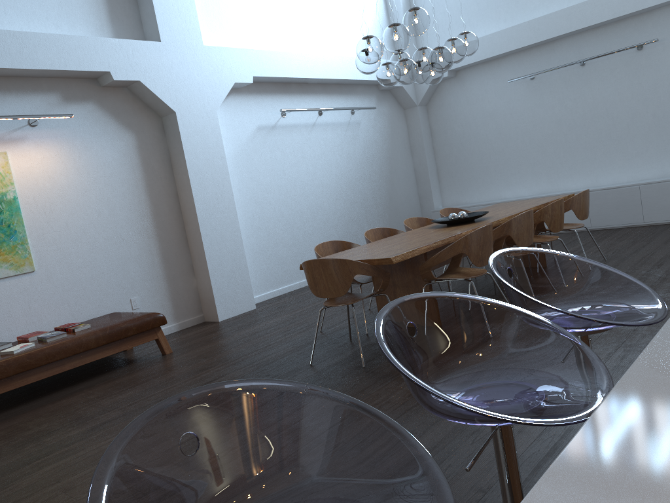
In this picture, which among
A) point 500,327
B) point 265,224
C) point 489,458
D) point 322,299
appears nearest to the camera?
point 500,327

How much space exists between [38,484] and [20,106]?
4.05 m

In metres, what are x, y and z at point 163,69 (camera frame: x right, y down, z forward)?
(-1.99, -2.11, 6.71)

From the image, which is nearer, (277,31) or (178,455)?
(178,455)

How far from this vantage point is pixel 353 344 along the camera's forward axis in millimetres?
4947

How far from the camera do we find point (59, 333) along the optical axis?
530 cm

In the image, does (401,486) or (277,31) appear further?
(277,31)

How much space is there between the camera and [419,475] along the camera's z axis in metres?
0.94

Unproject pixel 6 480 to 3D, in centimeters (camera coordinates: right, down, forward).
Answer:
(-192, 134, 339)

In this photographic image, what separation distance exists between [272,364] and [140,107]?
12.3 ft

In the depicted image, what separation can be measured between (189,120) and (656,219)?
258 inches

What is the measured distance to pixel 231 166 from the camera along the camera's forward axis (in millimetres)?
7739

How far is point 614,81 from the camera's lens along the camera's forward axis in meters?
8.68

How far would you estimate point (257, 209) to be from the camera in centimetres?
802

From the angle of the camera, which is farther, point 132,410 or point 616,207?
point 616,207

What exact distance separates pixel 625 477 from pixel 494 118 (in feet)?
32.4

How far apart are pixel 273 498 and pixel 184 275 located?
249 inches

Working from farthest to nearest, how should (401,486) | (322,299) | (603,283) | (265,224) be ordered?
(265,224)
(322,299)
(603,283)
(401,486)

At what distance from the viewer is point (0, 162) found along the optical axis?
564cm

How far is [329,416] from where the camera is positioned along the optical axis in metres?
1.06

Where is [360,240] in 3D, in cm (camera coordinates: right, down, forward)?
(43, -18, 963)

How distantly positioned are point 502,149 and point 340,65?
10.5 ft

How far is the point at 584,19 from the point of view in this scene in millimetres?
8515
